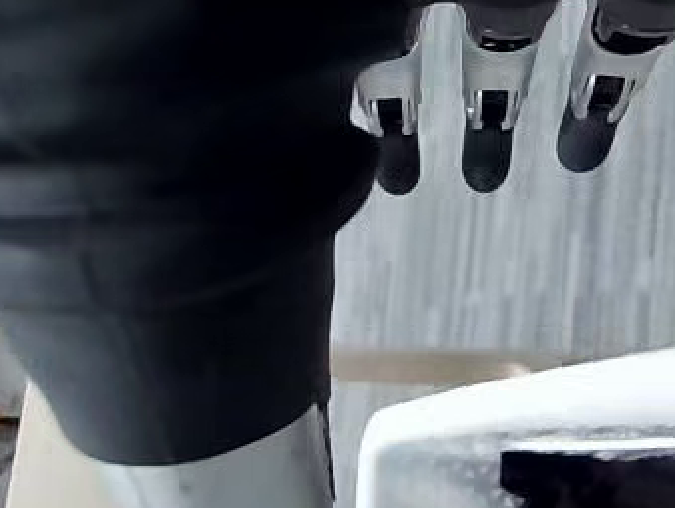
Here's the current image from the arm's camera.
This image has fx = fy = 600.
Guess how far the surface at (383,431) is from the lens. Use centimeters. 34 centimeters
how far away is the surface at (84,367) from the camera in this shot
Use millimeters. 66 millimeters
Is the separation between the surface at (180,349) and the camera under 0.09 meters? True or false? true
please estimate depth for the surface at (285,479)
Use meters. 0.08 meters
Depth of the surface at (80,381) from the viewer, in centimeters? 7 centimeters
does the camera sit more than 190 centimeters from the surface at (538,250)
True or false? false
